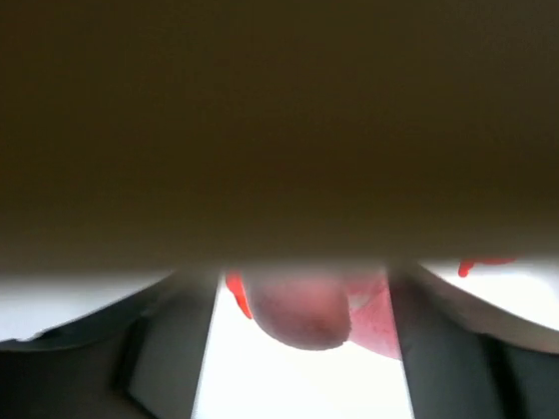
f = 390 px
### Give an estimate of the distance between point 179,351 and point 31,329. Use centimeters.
37.6 cm

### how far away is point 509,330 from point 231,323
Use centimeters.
37.9 cm

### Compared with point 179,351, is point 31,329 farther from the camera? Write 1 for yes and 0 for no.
1

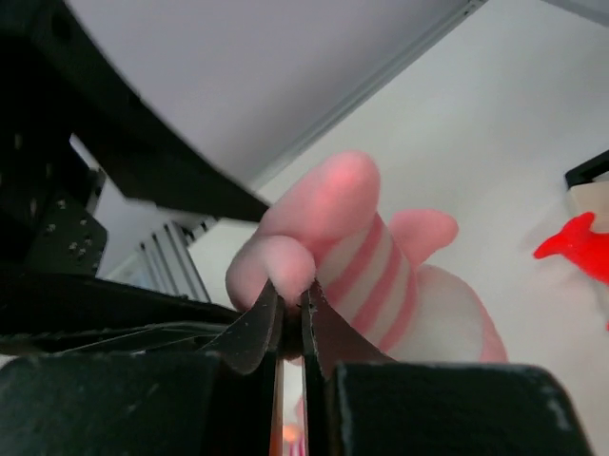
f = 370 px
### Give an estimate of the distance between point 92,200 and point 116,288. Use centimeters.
7.2 cm

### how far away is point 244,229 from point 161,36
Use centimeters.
30.4 cm

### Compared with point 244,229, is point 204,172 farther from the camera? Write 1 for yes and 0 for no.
0

